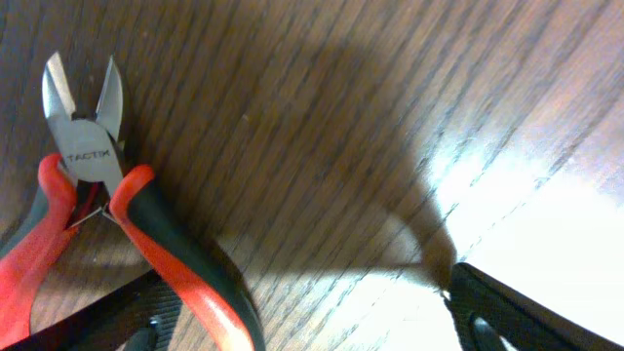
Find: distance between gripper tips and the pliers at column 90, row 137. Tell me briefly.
Around 71 millimeters to the pliers at column 90, row 137.
